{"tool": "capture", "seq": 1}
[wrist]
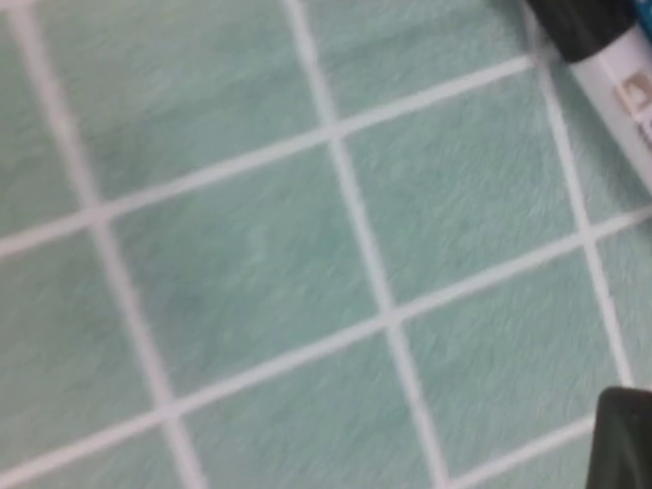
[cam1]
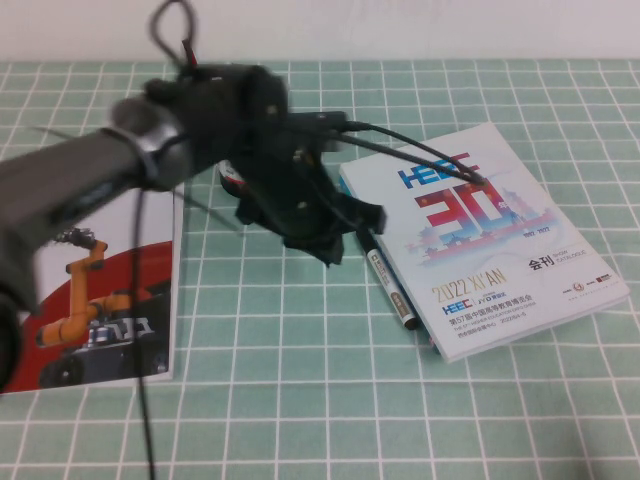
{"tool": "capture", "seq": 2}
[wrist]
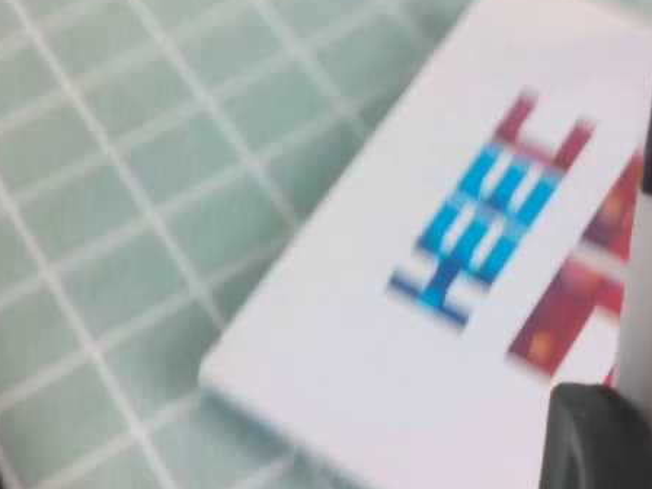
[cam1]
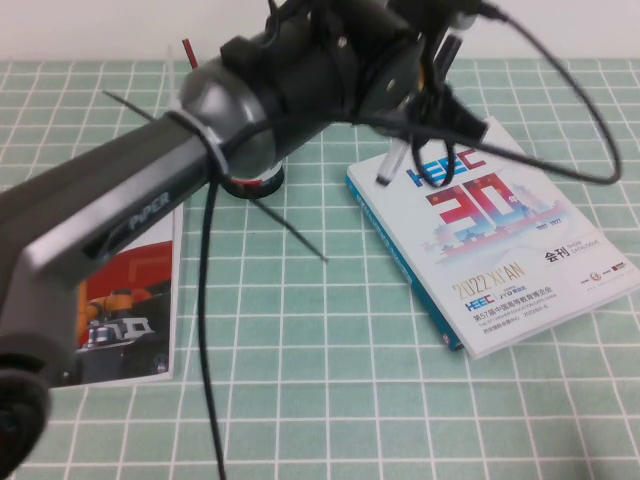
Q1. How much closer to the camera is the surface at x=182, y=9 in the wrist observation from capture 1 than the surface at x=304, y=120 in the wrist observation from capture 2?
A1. 0.266 meters

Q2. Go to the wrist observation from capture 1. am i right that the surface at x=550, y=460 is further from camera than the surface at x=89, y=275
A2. Yes

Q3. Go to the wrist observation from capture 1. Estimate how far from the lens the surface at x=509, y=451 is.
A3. About 0.189 meters

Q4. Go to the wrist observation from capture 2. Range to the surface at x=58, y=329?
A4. About 0.388 meters

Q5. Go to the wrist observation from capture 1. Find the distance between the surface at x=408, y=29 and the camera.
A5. About 0.178 meters

